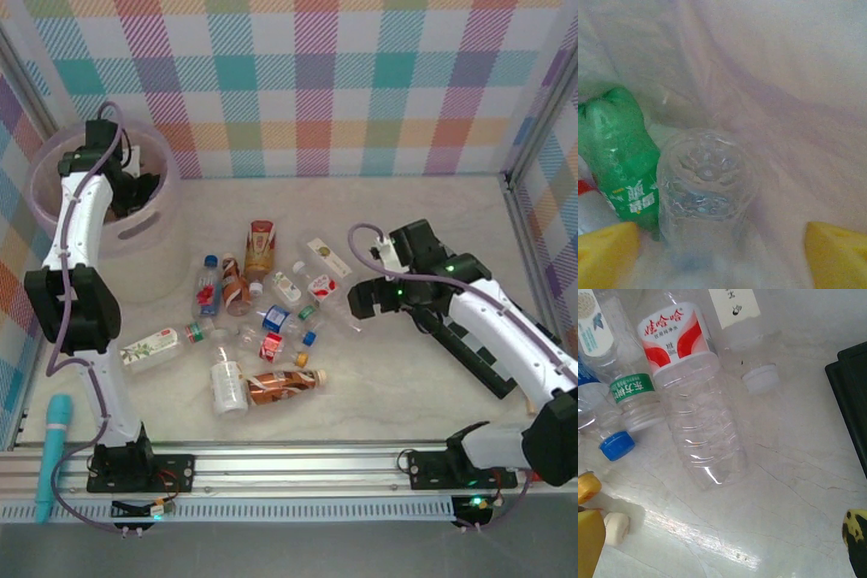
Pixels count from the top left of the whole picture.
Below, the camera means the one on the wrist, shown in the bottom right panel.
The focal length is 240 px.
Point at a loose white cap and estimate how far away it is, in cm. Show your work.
Position in the image: (618, 528)
Edge pixels: (616, 513), (616, 545)
Size in pixels = 545 - 513 = 32 px
Actual size ~ 3.2 cm
Depth = focal length * actual size / size in pixels = 240 * 3.2 / 32 = 24.0 cm
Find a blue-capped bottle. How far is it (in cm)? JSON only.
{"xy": [618, 445], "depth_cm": 23.4}
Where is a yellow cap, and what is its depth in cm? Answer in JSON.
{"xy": [583, 487], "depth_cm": 23.2}
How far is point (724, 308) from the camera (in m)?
0.19
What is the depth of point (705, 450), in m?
0.24
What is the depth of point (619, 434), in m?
0.24
